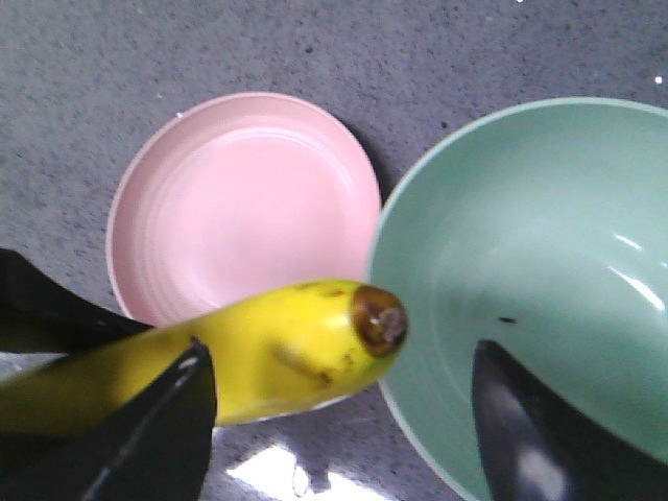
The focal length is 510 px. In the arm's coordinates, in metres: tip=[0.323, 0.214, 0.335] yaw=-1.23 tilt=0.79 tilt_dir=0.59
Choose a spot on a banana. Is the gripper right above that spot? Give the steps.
Banana: pixel (297, 347)
Going straight down, the gripper lands at: (357, 386)
Error right in the picture ≈ -0.015 m
Error up in the picture ≈ 0.011 m
Picture right, in the arm's axes = (cos(yaw), sin(yaw)) = (cos(-1.23), sin(-1.23)) = (0.334, -0.942)
Picture up, in the arm's axes = (-sin(yaw), cos(yaw)) = (0.942, 0.334)
Move = error right × picture right + error up × picture up = -0.015 × (0.334, -0.942) + 0.011 × (0.942, 0.334) = (0.005, 0.018) m
Target = tip + move = (0.323, 0.214) + (0.005, 0.018) = (0.328, 0.232) m
Length of the move = √(0.005² + 0.018²) = 0.019 m
Lined up (within 0.02 m)? 0.019 < 0.02, so yes
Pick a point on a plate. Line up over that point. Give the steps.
Plate: pixel (248, 197)
Going straight down, the gripper lands at: (357, 386)
Error right in the picture ≈ -0.111 m
Error up in the picture ≈ 0.158 m
Picture right, in the arm's axes = (cos(yaw), sin(yaw)) = (cos(-1.23), sin(-1.23)) = (0.334, -0.942)
Picture up, in the arm's axes = (-sin(yaw), cos(yaw)) = (0.942, 0.334)
Move = error right × picture right + error up × picture up = -0.111 × (0.334, -0.942) + 0.158 × (0.942, 0.334) = (0.112, 0.157) m
Target = tip + move = (0.323, 0.214) + (0.112, 0.157) = (0.435, 0.371) m
Length of the move = √(0.112² + 0.157²) = 0.193 m
Lined up before the move (within 0.02 m)? 0.193 ≥ 0.02, so no
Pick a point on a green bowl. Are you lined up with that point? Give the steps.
Green bowl: pixel (523, 235)
Going straight down, the gripper lands at: (357, 386)
Error right in the picture ≈ 0.069 m
Error up in the picture ≈ 0.103 m
Picture right, in the arm's axes = (cos(yaw), sin(yaw)) = (cos(-1.23), sin(-1.23)) = (0.334, -0.942)
Picture up, in the arm's axes = (-sin(yaw), cos(yaw)) = (0.942, 0.334)
Move = error right × picture right + error up × picture up = 0.069 × (0.334, -0.942) + 0.103 × (0.942, 0.334) = (0.120, -0.031) m
Target = tip + move = (0.323, 0.214) + (0.120, -0.031) = (0.443, 0.183) m
Length of the move = √(0.120² + (-0.031)²) = 0.124 m
Lined up (within 0.02 m)? 0.124 ≥ 0.02, so no
